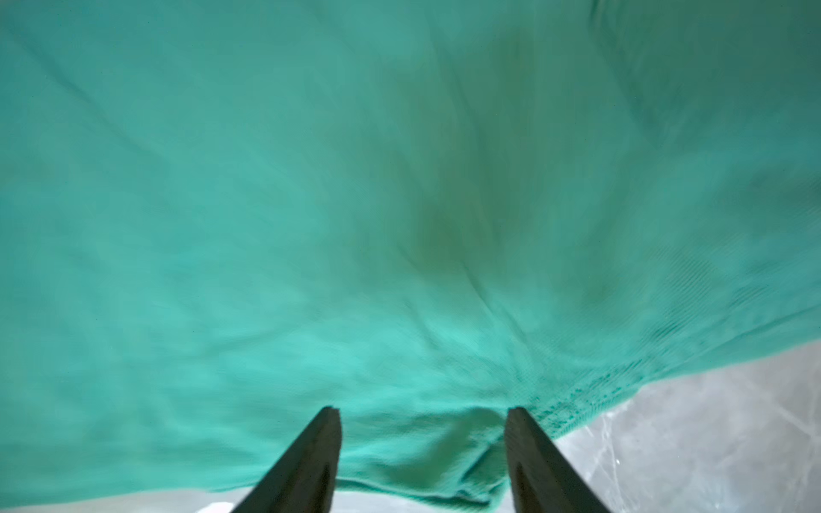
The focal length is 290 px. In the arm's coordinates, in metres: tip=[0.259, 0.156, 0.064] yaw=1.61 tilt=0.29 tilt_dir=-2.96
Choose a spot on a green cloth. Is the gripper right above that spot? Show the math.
Green cloth: at (426, 214)
Going straight down, the gripper lands at: (420, 340)
Gap right in the image ≈ 0.001 m
Gap up in the image ≈ 0.061 m
Image right, in the arm's axes = (cos(yaw), sin(yaw)) = (cos(1.61), sin(1.61)) = (-0.039, 0.999)
Image up, in the arm's axes = (-sin(yaw), cos(yaw)) = (-0.999, -0.039)
Move = gap right × image right + gap up × image up = 0.001 × (-0.039, 0.999) + 0.061 × (-0.999, -0.039) = (-0.061, -0.001) m
New position = tip + move = (0.259, 0.156) + (-0.061, -0.001) = (0.198, 0.155) m
Length of the move = √((-0.061)² + (-0.001)²) = 0.061 m
Lined up (within 0.02 m)? 0.061 ≥ 0.02, so no
